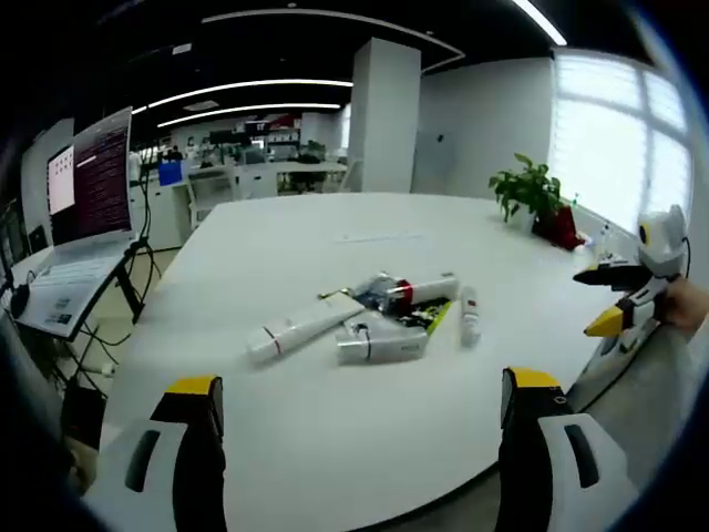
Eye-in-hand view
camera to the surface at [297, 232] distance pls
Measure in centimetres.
67.2 cm

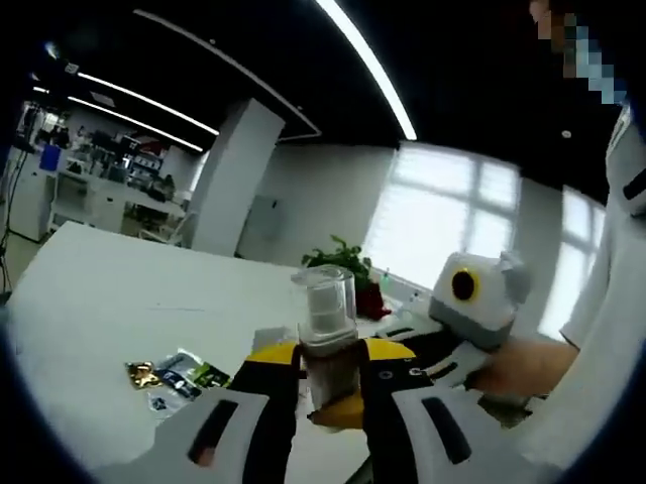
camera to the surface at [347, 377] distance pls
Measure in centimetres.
10.0 cm

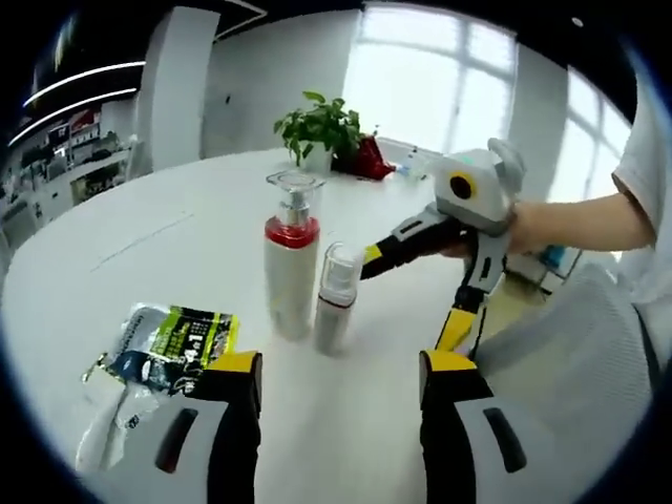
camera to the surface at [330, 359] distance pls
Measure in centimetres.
21.6 cm

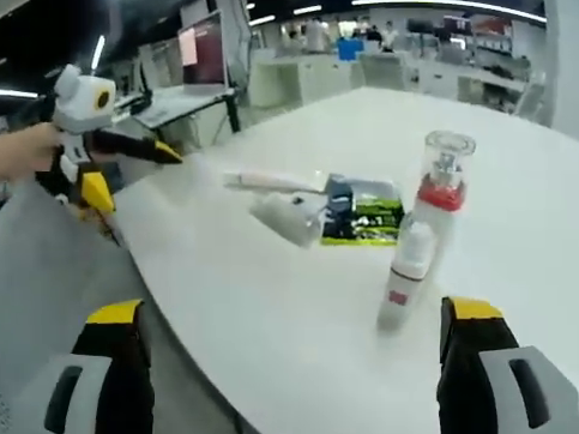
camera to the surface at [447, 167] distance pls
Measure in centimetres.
15.7 cm

